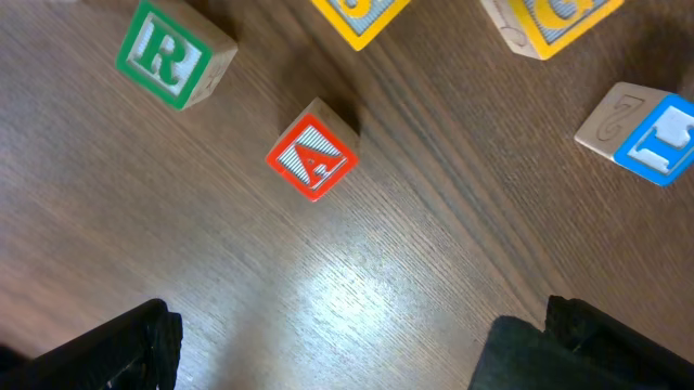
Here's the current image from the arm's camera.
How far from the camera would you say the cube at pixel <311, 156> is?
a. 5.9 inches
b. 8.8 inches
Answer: a. 5.9 inches
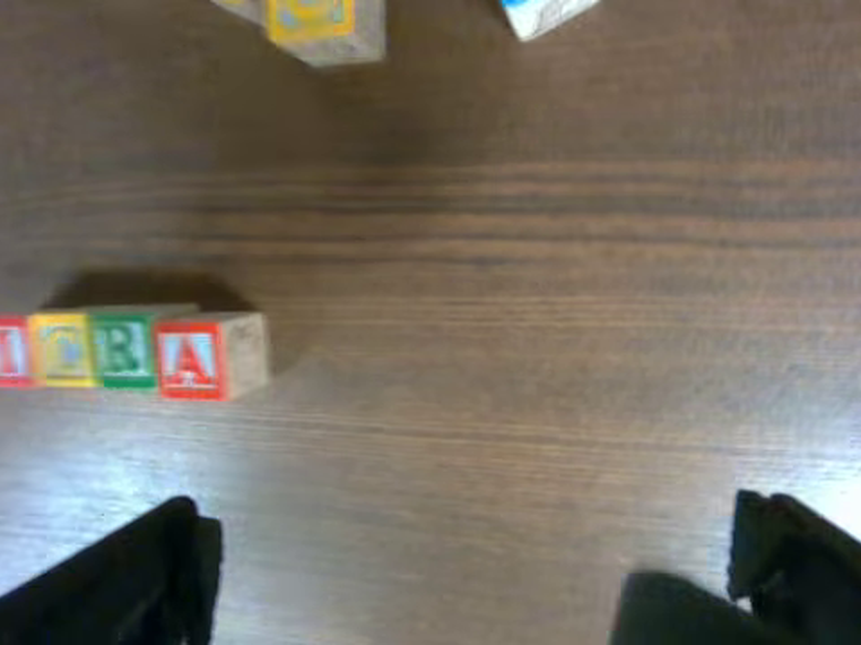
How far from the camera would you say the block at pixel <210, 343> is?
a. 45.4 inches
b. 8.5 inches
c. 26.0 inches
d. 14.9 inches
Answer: b. 8.5 inches
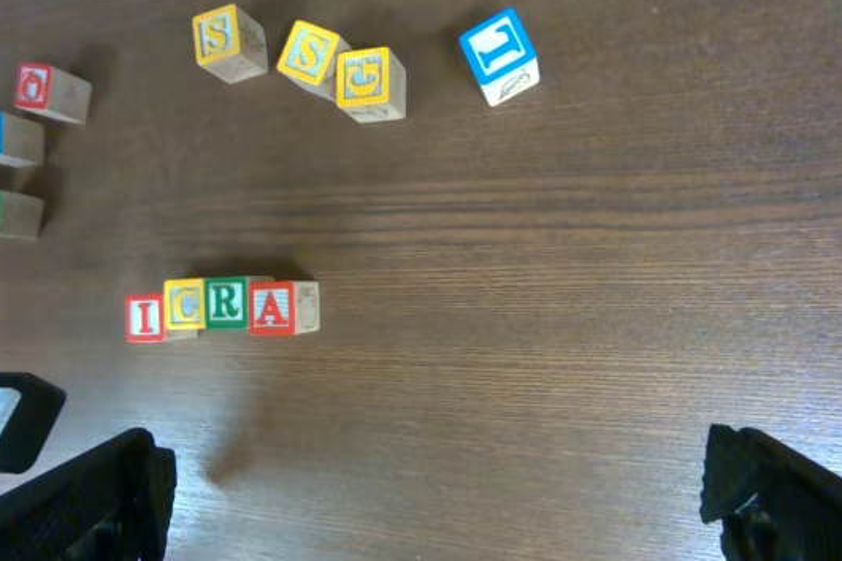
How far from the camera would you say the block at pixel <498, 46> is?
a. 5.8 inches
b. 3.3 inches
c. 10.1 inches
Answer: c. 10.1 inches
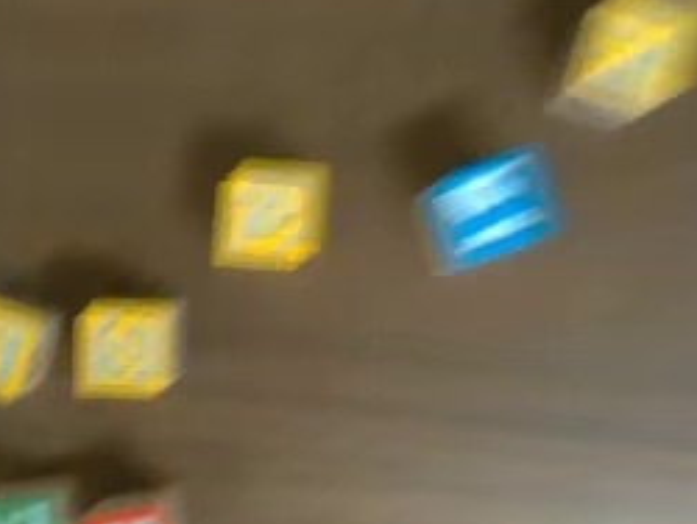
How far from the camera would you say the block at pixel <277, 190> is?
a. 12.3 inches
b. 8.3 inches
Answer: a. 12.3 inches
